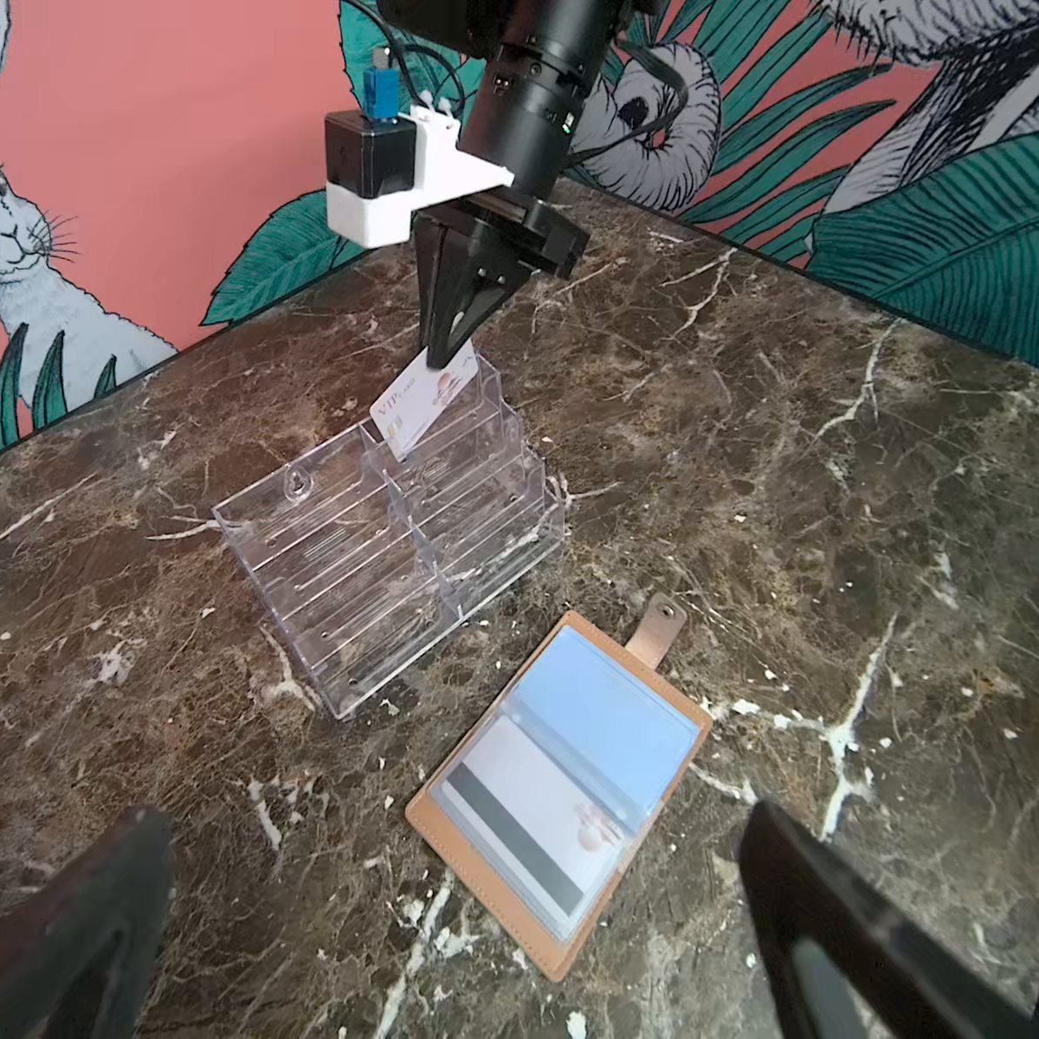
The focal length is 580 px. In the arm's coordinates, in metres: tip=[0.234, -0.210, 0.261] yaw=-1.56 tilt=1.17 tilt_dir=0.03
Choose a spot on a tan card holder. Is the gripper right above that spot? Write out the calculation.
Tan card holder: at (555, 954)
Going straight down, the gripper lands at: (466, 970)
Error right in the image ≈ 0.043 m
Error up in the image ≈ 0.005 m
Image right, in the arm's axes = (cos(yaw), sin(yaw)) = (cos(-1.56), sin(-1.56)) = (0.011, -1.000)
Image up, in the arm's axes = (-sin(yaw), cos(yaw)) = (1.000, 0.011)
Move = error right · image right + error up · image up = 0.043 · (0.011, -1.000) + 0.005 · (1.000, 0.011) = (0.005, -0.043) m
Target = tip + move = (0.234, -0.210) + (0.005, -0.043) = (0.239, -0.253) m
Distance to move = √(0.005² + (-0.043)²) = 0.043 m
Lined up (within 0.02 m)? 0.043 ≥ 0.02, so no
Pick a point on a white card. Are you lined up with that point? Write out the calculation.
White card: at (422, 391)
Going straight down, the gripper lands at: (466, 970)
Error right in the image ≈ -0.019 m
Error up in the image ≈ 0.277 m
Image right, in the arm's axes = (cos(yaw), sin(yaw)) = (cos(-1.56), sin(-1.56)) = (0.011, -1.000)
Image up, in the arm's axes = (-sin(yaw), cos(yaw)) = (1.000, 0.011)
Move = error right · image right + error up · image up = -0.019 · (0.011, -1.000) + 0.277 · (1.000, 0.011) = (0.277, 0.022) m
Target = tip + move = (0.234, -0.210) + (0.277, 0.022) = (0.511, -0.188) m
Distance to move = √(0.277² + 0.022²) = 0.278 m
Lined up (within 0.02 m)? 0.278 ≥ 0.02, so no
